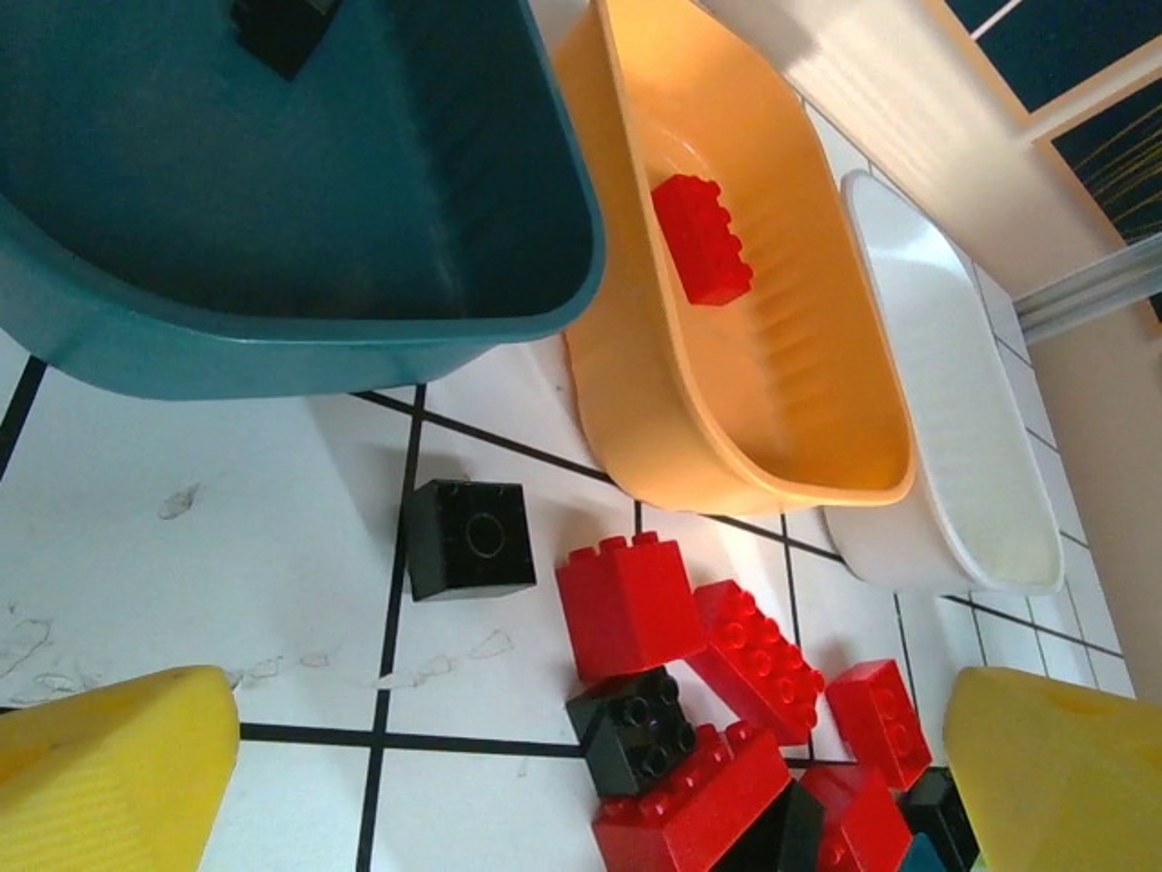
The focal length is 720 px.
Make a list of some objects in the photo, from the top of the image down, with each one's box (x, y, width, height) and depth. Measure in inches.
teal plastic bin: [0, 0, 605, 400], 8.0 in
orange plastic bin: [556, 0, 357, 514], 14.6 in
white plastic bin: [826, 173, 238, 423], 17.8 in
red toy brick: [652, 174, 101, 131], 14.0 in
black toy brick: [403, 480, 133, 121], 8.1 in
red toy brick: [556, 532, 150, 149], 8.9 in
red toy brick: [686, 581, 138, 164], 10.7 in
red toy brick: [826, 659, 105, 131], 12.2 in
black toy brick: [566, 667, 131, 131], 8.8 in
red toy brick: [594, 721, 196, 151], 8.5 in
red toy brick: [801, 765, 110, 107], 10.3 in
black toy brick: [901, 768, 78, 104], 12.4 in

